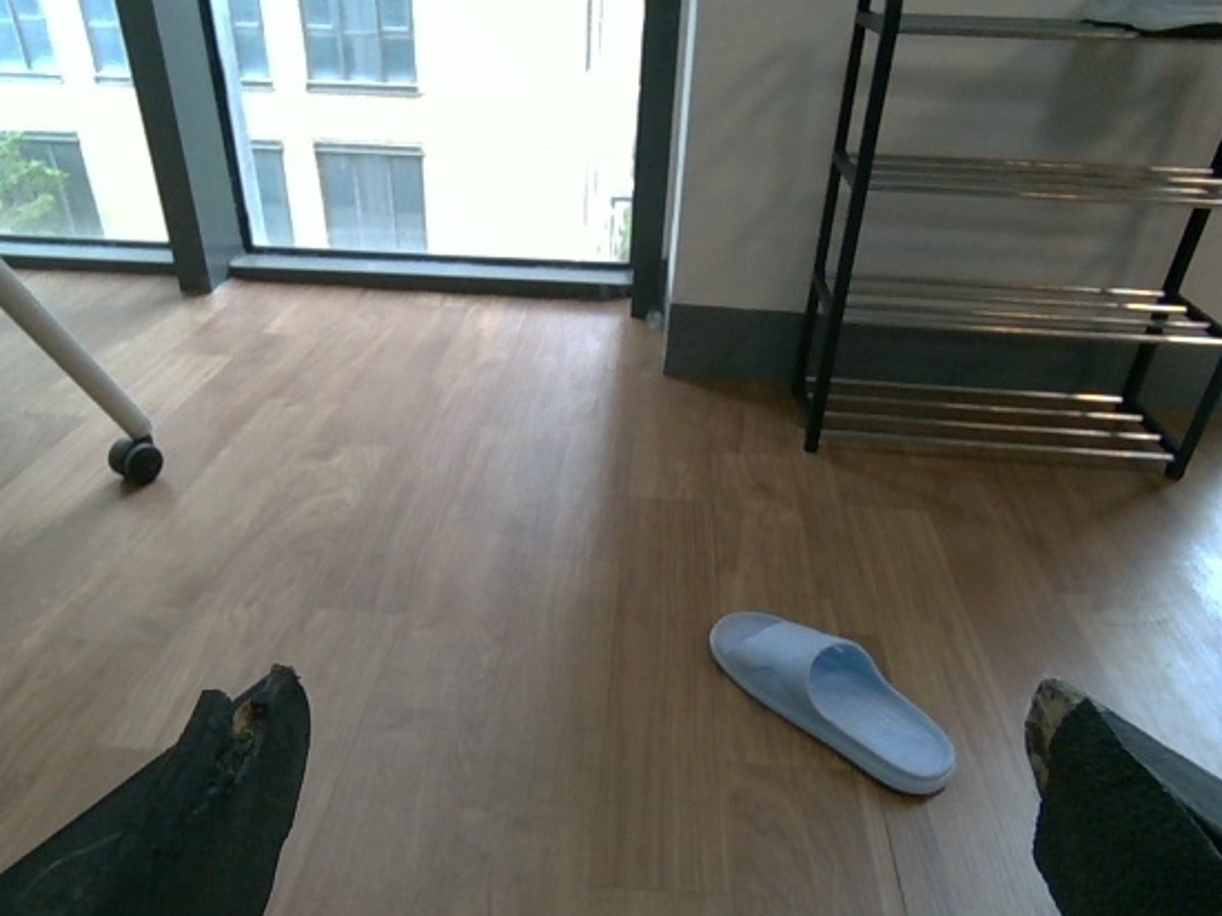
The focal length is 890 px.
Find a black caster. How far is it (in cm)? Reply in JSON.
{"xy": [134, 458], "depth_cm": 110.7}
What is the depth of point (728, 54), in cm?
117.8
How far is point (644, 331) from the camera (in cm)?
159.6
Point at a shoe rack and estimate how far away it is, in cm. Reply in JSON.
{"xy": [1121, 424], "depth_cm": 127.4}
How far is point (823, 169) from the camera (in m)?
1.25
